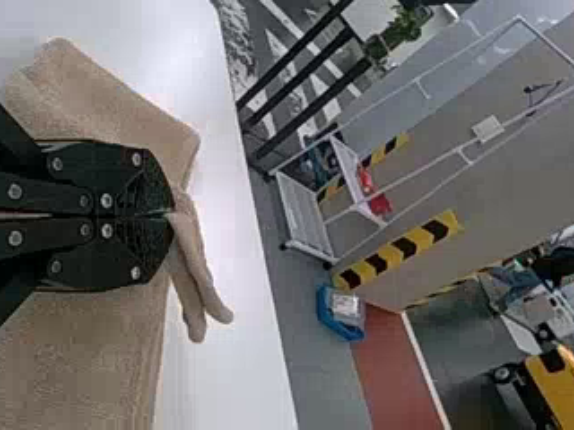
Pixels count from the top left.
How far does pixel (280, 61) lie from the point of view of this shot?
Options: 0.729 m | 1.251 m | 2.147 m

2.147 m

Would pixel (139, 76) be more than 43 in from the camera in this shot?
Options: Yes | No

No

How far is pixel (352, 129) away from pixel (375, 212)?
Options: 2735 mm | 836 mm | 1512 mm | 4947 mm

836 mm

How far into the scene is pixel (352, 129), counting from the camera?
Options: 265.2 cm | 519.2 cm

265.2 cm

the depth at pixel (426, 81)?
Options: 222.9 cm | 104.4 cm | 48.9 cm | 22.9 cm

222.9 cm

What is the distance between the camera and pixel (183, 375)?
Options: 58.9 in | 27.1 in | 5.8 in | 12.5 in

12.5 in

